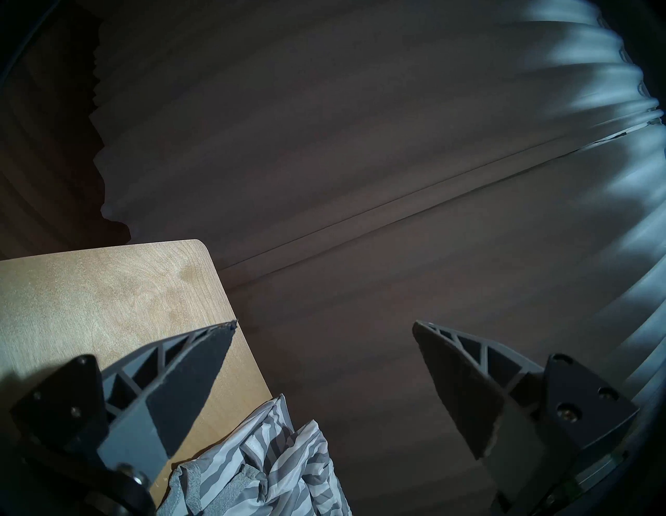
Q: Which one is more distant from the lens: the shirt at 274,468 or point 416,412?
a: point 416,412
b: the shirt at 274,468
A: a
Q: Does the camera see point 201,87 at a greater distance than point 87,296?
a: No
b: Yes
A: b
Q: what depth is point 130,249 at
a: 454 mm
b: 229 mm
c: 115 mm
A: b
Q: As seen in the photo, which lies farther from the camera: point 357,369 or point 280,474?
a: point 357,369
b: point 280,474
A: a
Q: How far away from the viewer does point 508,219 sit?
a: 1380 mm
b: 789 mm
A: b
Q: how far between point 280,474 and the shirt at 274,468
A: 11 mm
